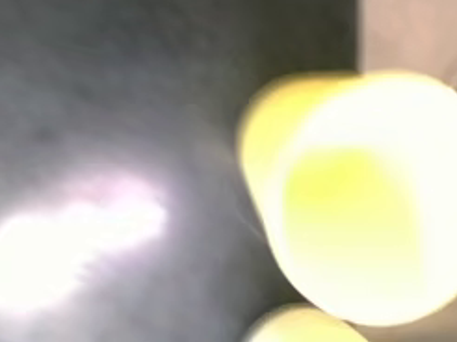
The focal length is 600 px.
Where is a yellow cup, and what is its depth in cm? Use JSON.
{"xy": [379, 194], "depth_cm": 22.4}
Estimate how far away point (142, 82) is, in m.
0.246
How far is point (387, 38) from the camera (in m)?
0.272
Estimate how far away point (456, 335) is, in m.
0.291
